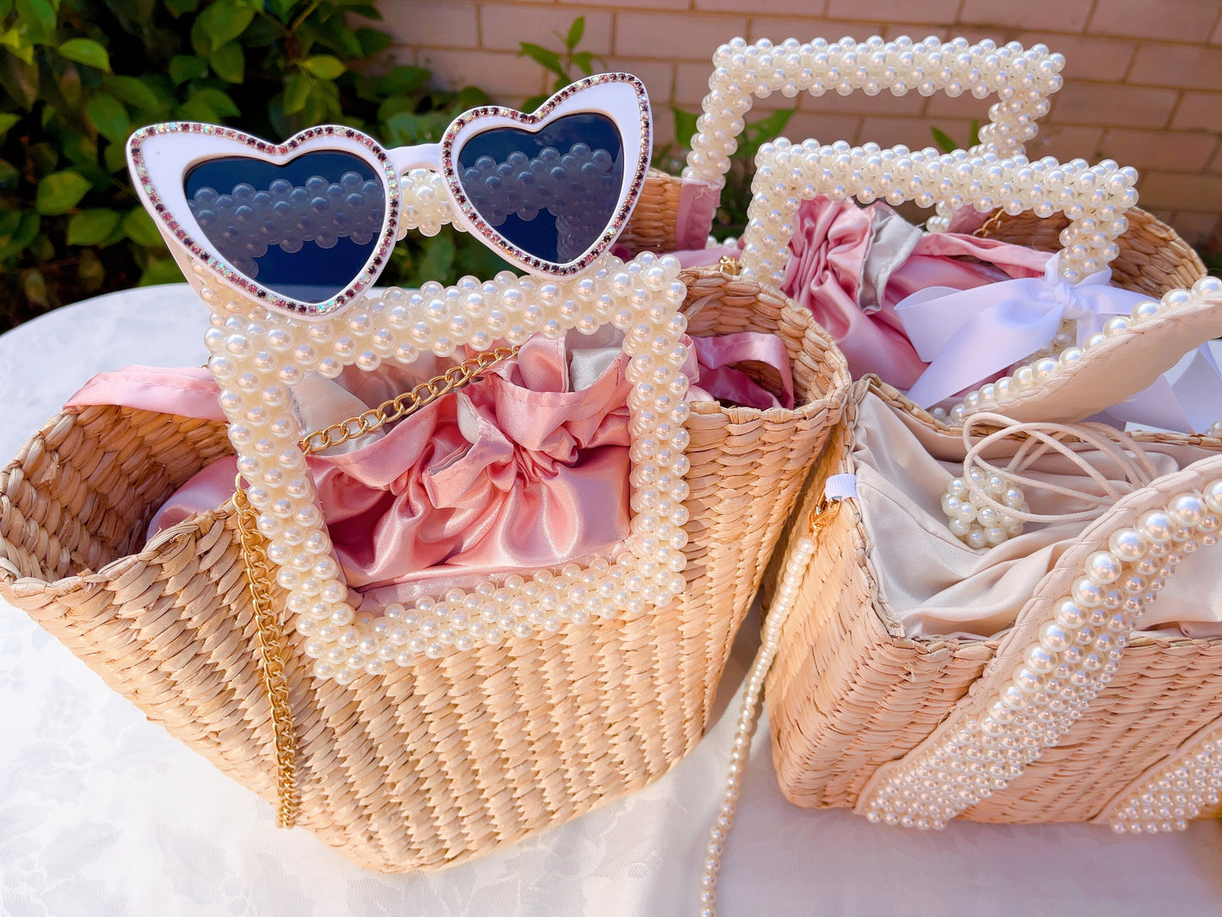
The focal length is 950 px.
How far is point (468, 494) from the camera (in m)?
0.32
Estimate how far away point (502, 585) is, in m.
0.34
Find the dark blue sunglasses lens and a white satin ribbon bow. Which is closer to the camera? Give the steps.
Dark blue sunglasses lens: at (290, 219), depth ≈ 26.1 cm
White satin ribbon bow: at (1001, 324), depth ≈ 40.0 cm
Compare the depths: 26.1 < 40.0
Closer: dark blue sunglasses lens
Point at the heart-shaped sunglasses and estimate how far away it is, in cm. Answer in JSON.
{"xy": [358, 191], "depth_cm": 26.9}
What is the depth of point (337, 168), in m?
0.27
